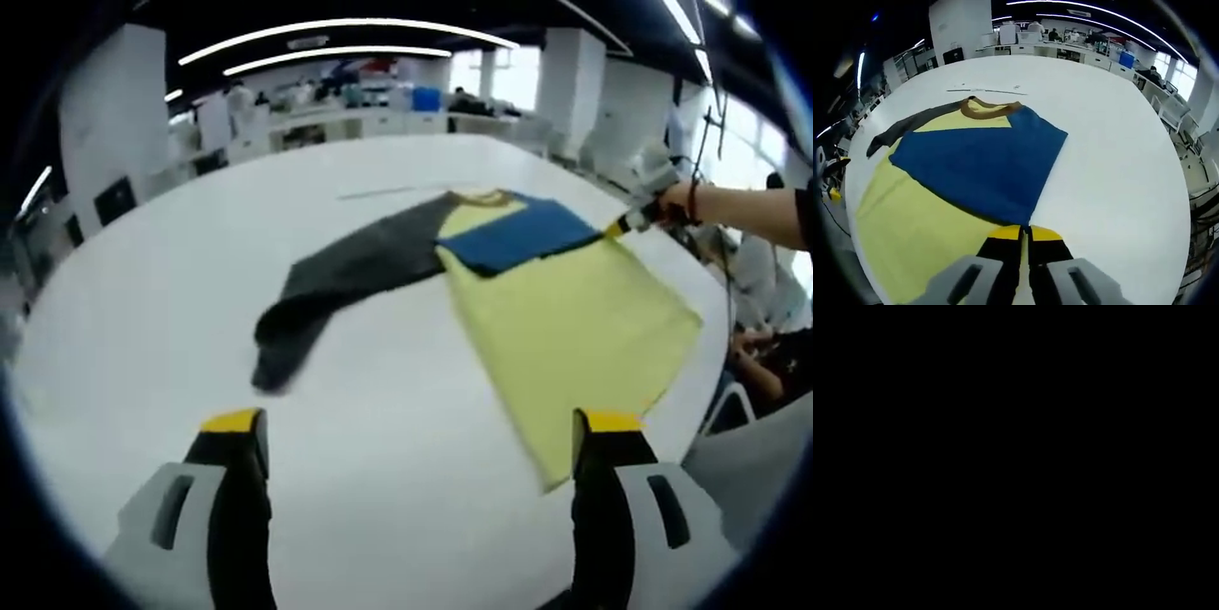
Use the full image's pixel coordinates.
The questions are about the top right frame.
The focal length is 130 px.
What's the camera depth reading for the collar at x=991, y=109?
9.6 inches
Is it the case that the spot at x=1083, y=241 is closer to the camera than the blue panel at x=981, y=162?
yes
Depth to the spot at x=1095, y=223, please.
4.8 inches
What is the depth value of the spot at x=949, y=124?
8.9 inches
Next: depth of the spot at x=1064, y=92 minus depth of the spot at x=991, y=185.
6.0 inches
